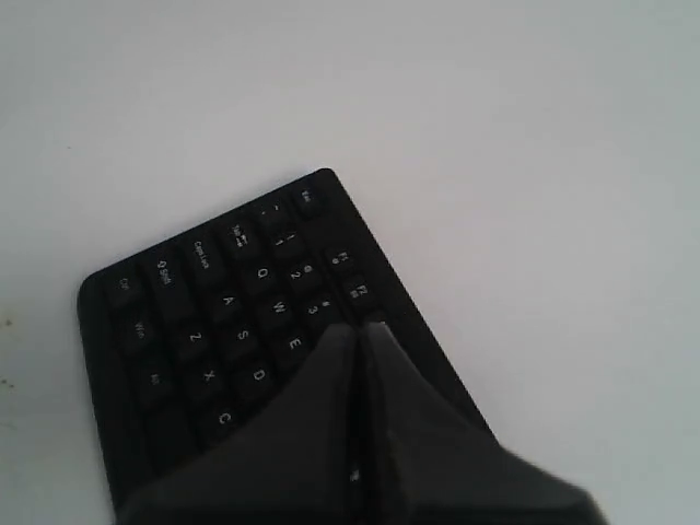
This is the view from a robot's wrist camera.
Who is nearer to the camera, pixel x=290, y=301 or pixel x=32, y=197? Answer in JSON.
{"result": "pixel x=290, y=301"}
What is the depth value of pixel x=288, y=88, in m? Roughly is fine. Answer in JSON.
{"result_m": 0.34}
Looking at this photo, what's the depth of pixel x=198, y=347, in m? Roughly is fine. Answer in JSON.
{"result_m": 0.24}
